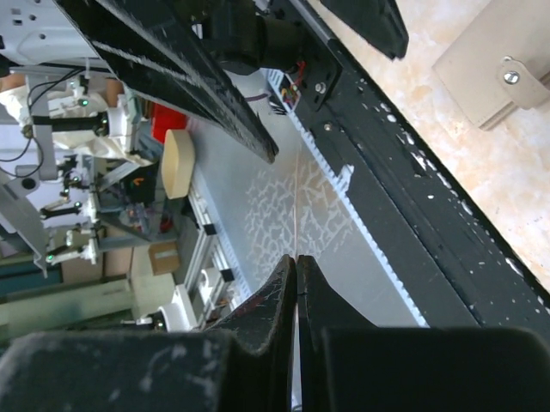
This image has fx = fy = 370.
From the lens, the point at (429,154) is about 356 mm away.
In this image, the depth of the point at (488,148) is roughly 300 mm.
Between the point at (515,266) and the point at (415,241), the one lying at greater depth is the point at (415,241).
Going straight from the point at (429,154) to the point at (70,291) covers 5930 mm.
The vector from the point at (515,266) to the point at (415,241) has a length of 100 mm.
